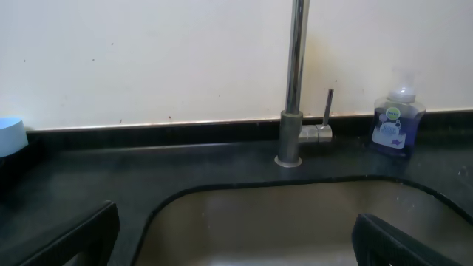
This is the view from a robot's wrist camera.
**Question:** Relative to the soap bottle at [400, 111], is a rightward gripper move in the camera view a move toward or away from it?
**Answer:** Toward

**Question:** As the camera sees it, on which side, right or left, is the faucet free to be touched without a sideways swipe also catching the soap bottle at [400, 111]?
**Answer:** Left

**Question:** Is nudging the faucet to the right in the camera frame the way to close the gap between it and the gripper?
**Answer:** No

